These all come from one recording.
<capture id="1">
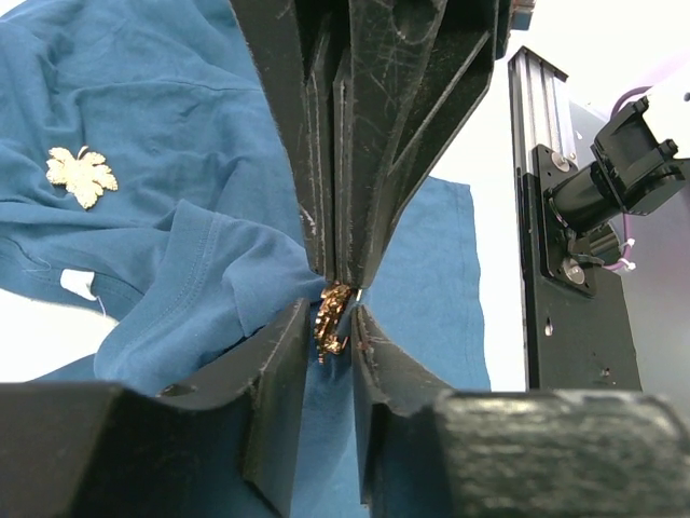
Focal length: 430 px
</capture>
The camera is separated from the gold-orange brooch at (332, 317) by 138 mm.
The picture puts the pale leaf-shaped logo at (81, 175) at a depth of 269 mm.
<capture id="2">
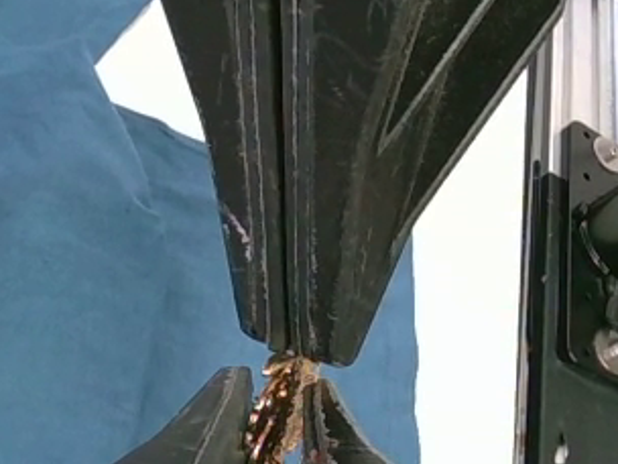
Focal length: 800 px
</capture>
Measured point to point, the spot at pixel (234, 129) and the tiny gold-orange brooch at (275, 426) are 50 mm apart.
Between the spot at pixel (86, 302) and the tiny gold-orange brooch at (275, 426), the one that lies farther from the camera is the spot at pixel (86, 302).
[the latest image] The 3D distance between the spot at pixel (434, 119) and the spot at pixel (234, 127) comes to 40 mm.
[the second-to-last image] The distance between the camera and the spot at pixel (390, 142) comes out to 97 mm.
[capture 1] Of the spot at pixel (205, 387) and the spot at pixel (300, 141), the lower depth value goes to the spot at pixel (205, 387).
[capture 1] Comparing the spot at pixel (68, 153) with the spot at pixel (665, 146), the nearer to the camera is the spot at pixel (68, 153).
